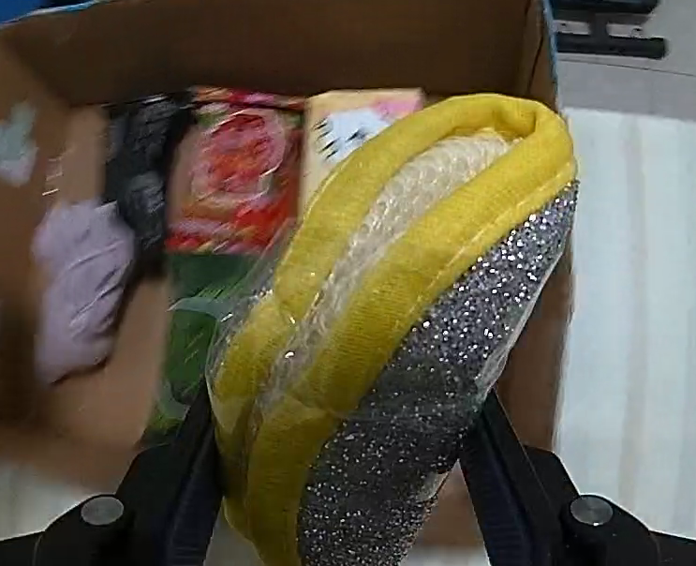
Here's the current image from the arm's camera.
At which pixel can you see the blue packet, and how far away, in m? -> This image doesn't seem to have a blue packet in it.
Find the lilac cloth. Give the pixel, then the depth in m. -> (82,272), 0.296 m
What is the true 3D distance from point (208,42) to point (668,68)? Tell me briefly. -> 1.073 m or so.
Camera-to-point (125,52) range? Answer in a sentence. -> It's roughly 0.323 m from the lens.
